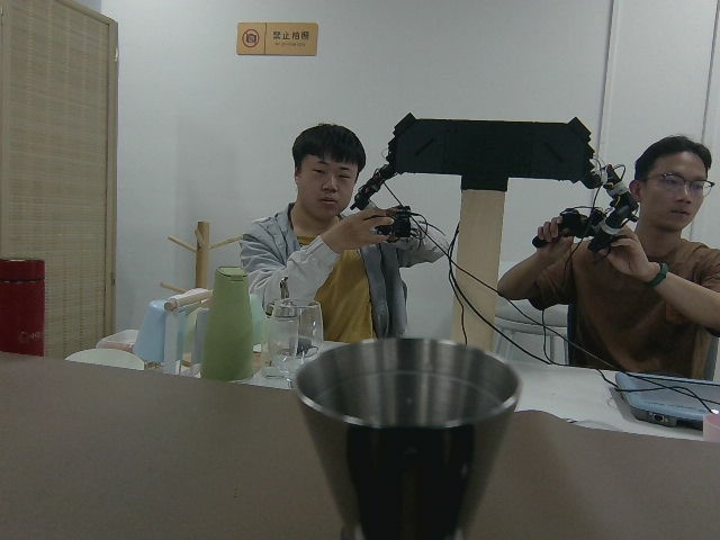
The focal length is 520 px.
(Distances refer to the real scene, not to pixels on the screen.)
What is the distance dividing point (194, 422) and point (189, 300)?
349 millimetres

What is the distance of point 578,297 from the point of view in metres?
1.580

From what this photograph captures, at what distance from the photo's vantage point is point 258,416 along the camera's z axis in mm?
540

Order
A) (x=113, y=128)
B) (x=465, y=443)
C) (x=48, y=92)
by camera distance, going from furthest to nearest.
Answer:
(x=113, y=128), (x=48, y=92), (x=465, y=443)

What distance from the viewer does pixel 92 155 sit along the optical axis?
5.802 feet

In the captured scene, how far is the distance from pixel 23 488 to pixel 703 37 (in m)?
2.749

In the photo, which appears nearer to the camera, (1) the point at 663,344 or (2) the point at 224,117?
(1) the point at 663,344

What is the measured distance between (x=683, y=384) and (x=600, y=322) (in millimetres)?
521

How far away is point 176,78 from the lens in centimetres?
261.7

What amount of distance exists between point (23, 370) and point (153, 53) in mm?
2422

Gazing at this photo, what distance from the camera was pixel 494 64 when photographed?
7.759 feet

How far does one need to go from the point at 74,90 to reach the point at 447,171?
1.272m

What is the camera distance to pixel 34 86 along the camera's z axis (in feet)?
5.050

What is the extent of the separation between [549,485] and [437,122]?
87.7 cm

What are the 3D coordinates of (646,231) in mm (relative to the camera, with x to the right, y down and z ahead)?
(799, -117, 1462)

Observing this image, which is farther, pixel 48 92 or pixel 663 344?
pixel 48 92

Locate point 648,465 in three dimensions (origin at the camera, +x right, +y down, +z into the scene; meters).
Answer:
(0.266, 0.177, 0.481)

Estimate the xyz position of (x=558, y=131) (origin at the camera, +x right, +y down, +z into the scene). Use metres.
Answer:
(0.416, -0.298, 1.099)

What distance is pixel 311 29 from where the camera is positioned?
2488 mm

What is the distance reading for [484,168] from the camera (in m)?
1.138

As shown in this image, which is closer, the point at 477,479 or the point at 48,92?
the point at 477,479

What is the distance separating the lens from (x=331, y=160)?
4.286ft

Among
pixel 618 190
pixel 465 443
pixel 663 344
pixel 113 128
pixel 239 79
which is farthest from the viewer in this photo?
pixel 239 79
